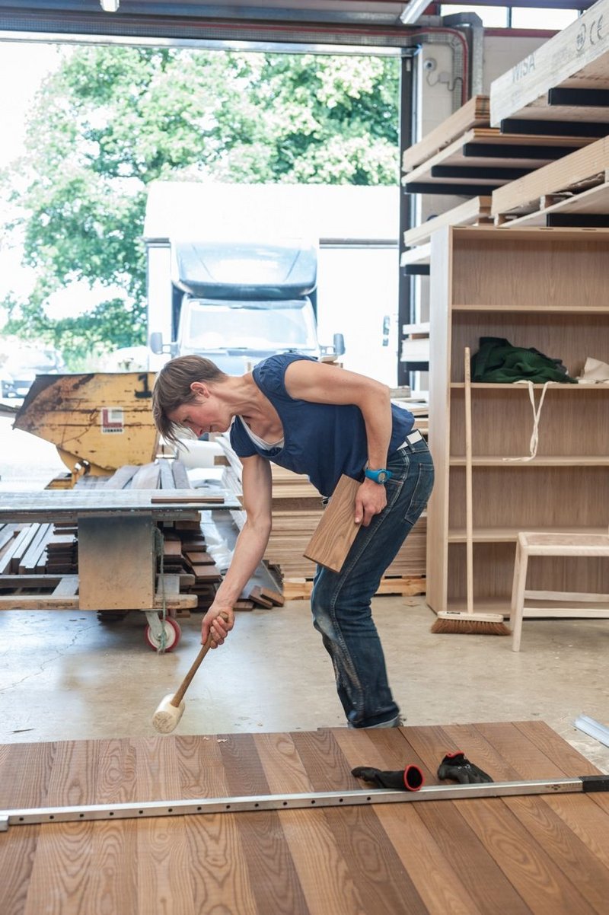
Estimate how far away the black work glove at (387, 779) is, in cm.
239.5
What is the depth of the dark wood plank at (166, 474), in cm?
626.0
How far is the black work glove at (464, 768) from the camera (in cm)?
246.7
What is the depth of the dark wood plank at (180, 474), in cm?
634.8
